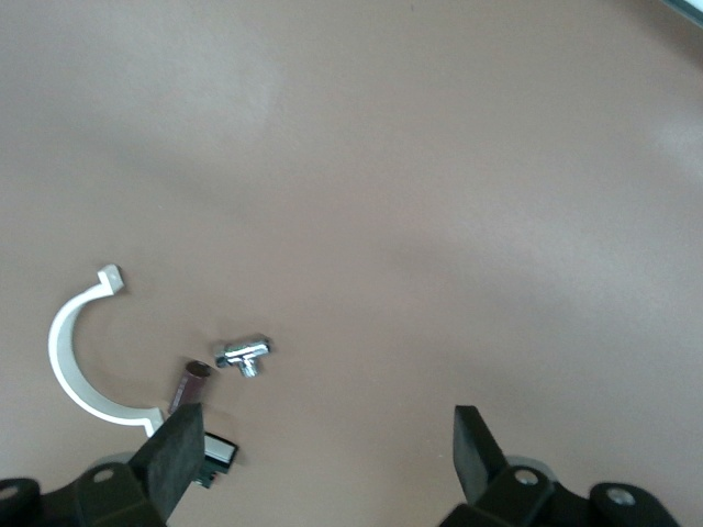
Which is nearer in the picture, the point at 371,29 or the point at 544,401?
the point at 371,29

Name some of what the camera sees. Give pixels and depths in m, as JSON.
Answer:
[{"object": "small chrome fitting", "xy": [244, 354], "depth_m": 0.461}, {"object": "curved white clip", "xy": [74, 369], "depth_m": 0.480}, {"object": "short brown tube", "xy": [189, 380], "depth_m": 0.461}]

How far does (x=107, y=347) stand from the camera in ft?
1.577

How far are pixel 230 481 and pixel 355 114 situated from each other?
45.2 centimetres

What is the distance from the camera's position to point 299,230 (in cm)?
44.8

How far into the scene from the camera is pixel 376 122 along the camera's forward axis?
423 mm

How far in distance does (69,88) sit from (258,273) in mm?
261

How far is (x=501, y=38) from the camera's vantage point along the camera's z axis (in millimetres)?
406

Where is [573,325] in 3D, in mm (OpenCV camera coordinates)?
(243, 64, 470)

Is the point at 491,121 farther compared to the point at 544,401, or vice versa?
the point at 544,401

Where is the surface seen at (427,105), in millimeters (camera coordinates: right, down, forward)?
(72, -161, 420)

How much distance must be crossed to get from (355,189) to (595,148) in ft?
0.810

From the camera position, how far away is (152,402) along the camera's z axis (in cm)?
49.5

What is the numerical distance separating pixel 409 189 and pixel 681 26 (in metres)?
0.296

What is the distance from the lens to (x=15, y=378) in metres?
0.489

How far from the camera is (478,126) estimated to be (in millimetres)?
424

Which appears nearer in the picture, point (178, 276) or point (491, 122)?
point (491, 122)

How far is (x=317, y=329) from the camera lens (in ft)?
1.552
